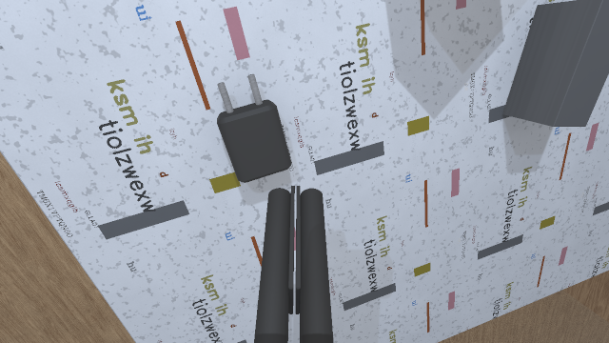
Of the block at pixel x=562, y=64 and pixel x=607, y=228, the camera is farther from pixel x=607, y=228.
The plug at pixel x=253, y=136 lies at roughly 0.184 metres from the camera.
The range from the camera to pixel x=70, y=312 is 1.252 metres.
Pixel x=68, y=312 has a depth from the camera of 1.249 metres.
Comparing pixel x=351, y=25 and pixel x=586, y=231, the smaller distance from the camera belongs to pixel x=351, y=25.
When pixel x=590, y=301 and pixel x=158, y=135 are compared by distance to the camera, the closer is pixel x=158, y=135.
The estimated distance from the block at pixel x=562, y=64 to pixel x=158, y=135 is 0.286 metres.
